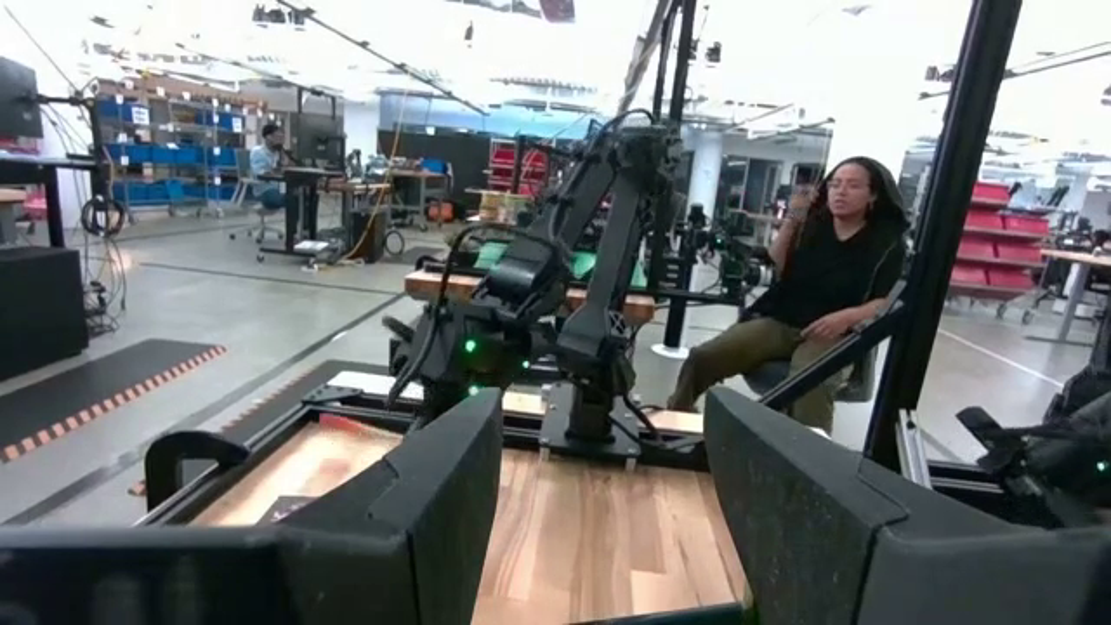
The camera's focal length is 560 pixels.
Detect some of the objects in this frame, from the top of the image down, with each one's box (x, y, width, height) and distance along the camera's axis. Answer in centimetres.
red storage bin: [965, 210, 38, 19]; 474.6 cm
red storage bin: [1003, 215, 46, 19]; 474.7 cm
red storage bin: [996, 243, 46, 19]; 477.6 cm
red storage bin: [988, 269, 45, 19]; 486.3 cm
black floor mat: [0, 339, 226, 125]; 230.1 cm
black floor mat: [128, 361, 261, 136]; 267.4 cm
wooden workbench: [194, 422, 552, 203]; 54.6 cm

